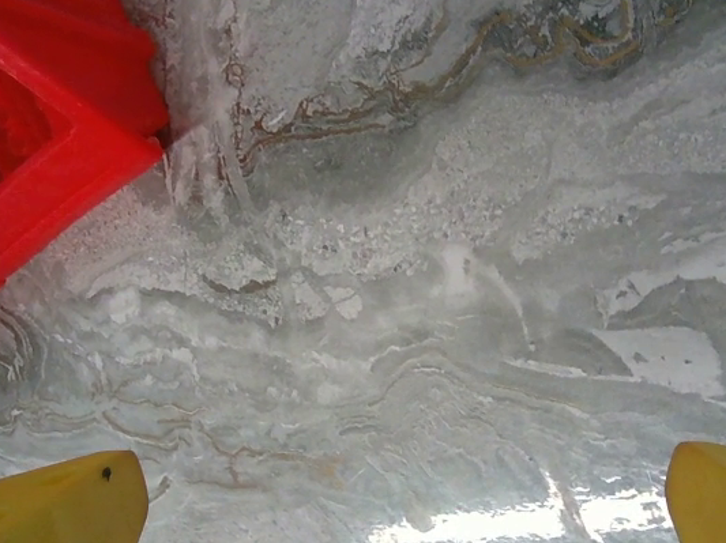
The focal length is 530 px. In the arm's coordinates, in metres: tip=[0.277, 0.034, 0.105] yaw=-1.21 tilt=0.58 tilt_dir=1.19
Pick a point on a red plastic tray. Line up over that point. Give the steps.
Red plastic tray: at (64, 108)
Spot straight below the gripper: (525, 360)
Error right in the image ≈ -0.142 m
Error up in the image ≈ 0.088 m
Image right, in the arm's axes = (cos(yaw), sin(yaw)) = (cos(-1.21), sin(-1.21)) = (0.353, -0.936)
Image up, in the arm's axes = (-sin(yaw), cos(yaw)) = (0.936, 0.353)
Move = error right * image right + error up * image up = -0.142 * (0.353, -0.936) + 0.088 * (0.936, 0.353) = (0.032, 0.164) m
New position = tip + move = (0.277, 0.034) + (0.032, 0.164) = (0.309, 0.198) m
Length of the move = sqrt(0.032^2 + 0.164^2) = 0.167 m
Lined up before moving (within 0.02 m)? 0.167 >= 0.02, so no
